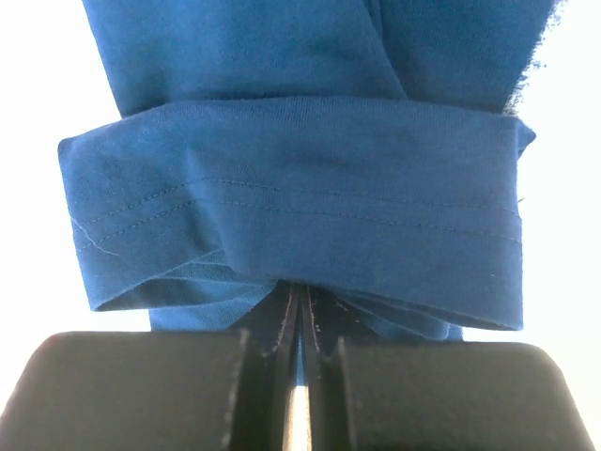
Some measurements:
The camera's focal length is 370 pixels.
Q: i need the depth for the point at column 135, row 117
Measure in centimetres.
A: 12.0 cm
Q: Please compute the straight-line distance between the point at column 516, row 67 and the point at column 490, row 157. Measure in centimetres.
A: 2.8 cm
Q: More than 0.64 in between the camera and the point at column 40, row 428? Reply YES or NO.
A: YES
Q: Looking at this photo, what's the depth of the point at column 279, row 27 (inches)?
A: 4.2 in
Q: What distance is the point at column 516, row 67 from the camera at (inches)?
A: 4.1 in
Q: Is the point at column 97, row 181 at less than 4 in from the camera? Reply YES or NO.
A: NO
